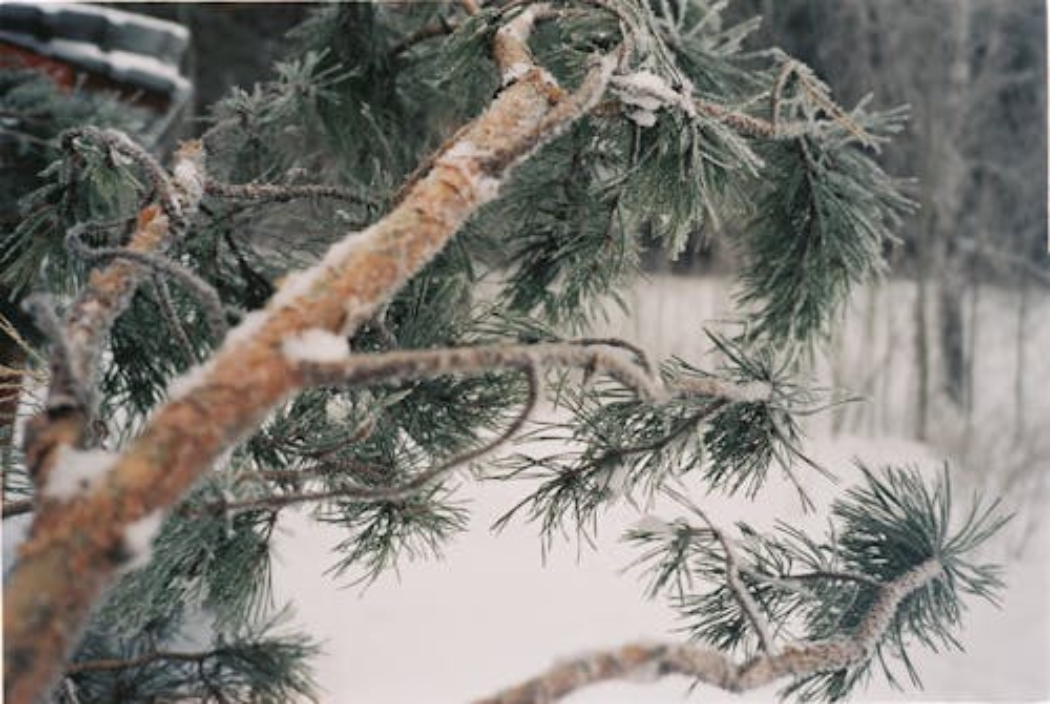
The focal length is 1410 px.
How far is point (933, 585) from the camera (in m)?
1.356
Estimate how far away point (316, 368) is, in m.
0.973
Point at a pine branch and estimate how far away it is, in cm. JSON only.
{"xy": [280, 192], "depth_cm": 140.9}
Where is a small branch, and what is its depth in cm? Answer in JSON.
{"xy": [481, 362], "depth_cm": 97.1}
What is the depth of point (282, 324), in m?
0.986
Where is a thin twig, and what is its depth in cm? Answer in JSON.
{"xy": [381, 492], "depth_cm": 104.7}
